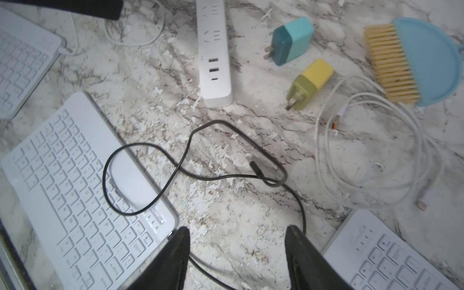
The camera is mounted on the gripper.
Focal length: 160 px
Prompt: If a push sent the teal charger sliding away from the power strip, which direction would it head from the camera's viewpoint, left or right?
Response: right

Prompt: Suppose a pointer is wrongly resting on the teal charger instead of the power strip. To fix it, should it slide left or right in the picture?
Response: left

